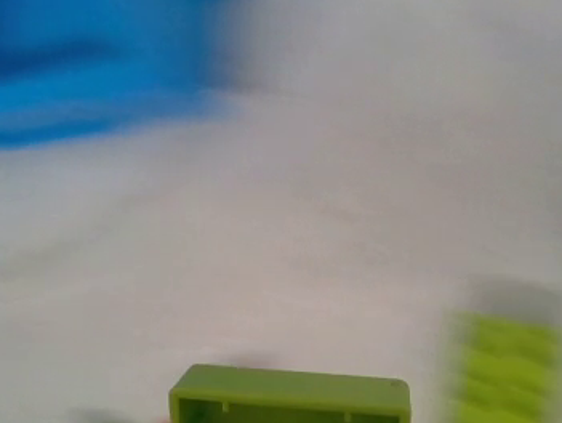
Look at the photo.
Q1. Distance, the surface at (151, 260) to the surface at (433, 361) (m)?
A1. roughly 0.122 m

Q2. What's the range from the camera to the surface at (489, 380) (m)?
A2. Depth: 0.187 m.

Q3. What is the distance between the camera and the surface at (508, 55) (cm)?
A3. It's about 22.1 cm away.

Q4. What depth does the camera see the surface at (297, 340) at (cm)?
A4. It's roughly 23.2 cm from the lens.

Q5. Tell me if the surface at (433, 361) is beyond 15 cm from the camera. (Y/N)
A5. Y

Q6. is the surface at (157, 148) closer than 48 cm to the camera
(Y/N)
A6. Y

